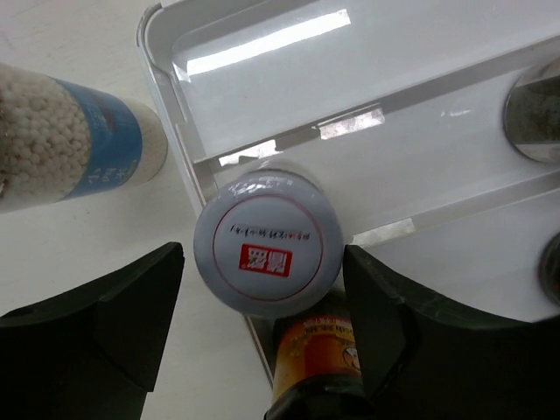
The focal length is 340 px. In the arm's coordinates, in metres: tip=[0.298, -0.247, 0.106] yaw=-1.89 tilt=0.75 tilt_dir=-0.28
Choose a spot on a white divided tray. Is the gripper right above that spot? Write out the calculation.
White divided tray: at (376, 94)
Spot straight below the gripper: (261, 251)
Error right in the picture ≈ 0.067 m
Error up in the picture ≈ 0.082 m
Picture right, in the arm's axes = (cos(yaw), sin(yaw)) = (cos(-1.89), sin(-1.89)) = (-0.314, -0.949)
Picture up, in the arm's axes = (-sin(yaw), cos(yaw)) = (0.949, -0.314)
Move = error right × picture right + error up × picture up = 0.067 × (-0.314, -0.949) + 0.082 × (0.949, -0.314) = (0.057, -0.089) m
Goal = tip + move = (0.298, -0.247) + (0.057, -0.089) = (0.355, -0.336) m
Length of the move = √(0.057² + (-0.089)²) = 0.106 m
Lined up (within 0.02 m)? 0.106 ≥ 0.02, so no
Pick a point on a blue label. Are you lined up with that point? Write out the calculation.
Blue label: at (115, 133)
Spot straight below the gripper: (261, 251)
Error right in the picture ≈ -0.076 m
Error up in the picture ≈ 0.054 m
Picture right, in the arm's axes = (cos(yaw), sin(yaw)) = (cos(-1.89), sin(-1.89)) = (-0.314, -0.949)
Picture up, in the arm's axes = (-sin(yaw), cos(yaw)) = (0.949, -0.314)
Move = error right × picture right + error up × picture up = -0.076 × (-0.314, -0.949) + 0.054 × (0.949, -0.314) = (0.075, 0.055) m
Goal = tip + move = (0.298, -0.247) + (0.075, 0.055) = (0.373, -0.192) m
Length of the move = √(0.075² + 0.055²) = 0.093 m
Lined up (within 0.02 m)? 0.093 ≥ 0.02, so no
